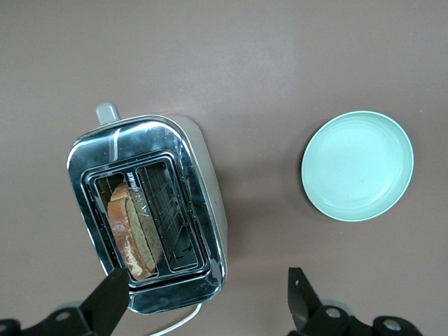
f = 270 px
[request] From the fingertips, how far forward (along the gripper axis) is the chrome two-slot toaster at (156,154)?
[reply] around 151 millimetres
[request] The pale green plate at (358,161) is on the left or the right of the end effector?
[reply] right
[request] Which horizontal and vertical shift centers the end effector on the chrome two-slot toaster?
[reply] 70 millimetres left; 68 millimetres up
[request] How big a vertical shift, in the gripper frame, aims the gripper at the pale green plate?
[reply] 51 millimetres up
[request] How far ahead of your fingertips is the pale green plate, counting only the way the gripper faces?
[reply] around 335 millimetres
